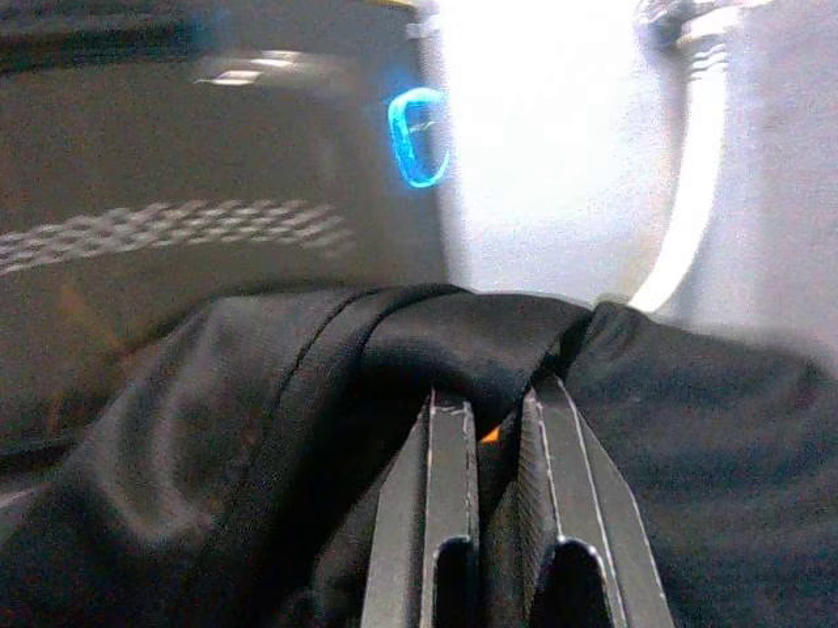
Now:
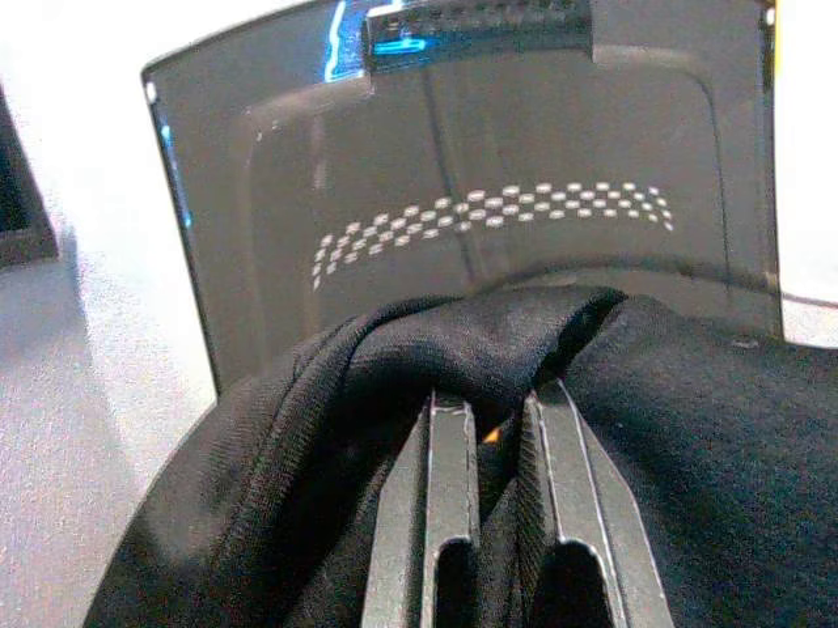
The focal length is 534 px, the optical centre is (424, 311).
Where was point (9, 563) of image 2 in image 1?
out of view
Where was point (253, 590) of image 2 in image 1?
on the gripper
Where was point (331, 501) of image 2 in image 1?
on the gripper
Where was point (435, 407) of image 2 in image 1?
on the gripper
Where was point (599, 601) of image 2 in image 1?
on the gripper
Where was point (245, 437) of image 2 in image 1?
on the gripper
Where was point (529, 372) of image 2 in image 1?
on the gripper
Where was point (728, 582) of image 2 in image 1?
on the gripper
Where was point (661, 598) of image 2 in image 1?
on the gripper
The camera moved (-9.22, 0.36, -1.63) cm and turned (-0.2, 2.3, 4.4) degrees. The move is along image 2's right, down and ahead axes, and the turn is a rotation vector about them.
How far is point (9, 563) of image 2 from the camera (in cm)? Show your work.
Same point in image 1: out of view, so can't triangulate
Depth ≈ 34.1 cm
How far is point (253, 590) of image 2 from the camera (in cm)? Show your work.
Same point in image 1: it moves with the camera, so can't triangulate
Depth ≈ 9.2 cm
